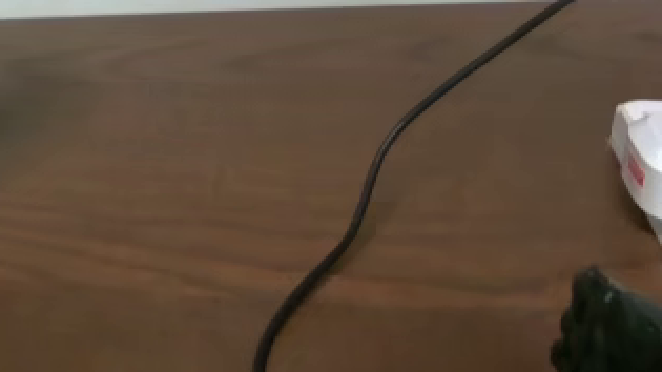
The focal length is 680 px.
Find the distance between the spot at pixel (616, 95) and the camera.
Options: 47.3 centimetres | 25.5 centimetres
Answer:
47.3 centimetres
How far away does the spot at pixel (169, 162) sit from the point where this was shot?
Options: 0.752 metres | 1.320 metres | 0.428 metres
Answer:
0.428 metres
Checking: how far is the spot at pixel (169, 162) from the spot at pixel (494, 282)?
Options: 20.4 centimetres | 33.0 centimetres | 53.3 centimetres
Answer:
20.4 centimetres
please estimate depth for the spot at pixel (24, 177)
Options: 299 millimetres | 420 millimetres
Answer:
420 millimetres
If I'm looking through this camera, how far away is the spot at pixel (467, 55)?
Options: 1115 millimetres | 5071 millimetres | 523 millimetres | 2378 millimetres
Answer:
523 millimetres
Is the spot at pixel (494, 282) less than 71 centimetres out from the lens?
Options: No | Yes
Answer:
Yes
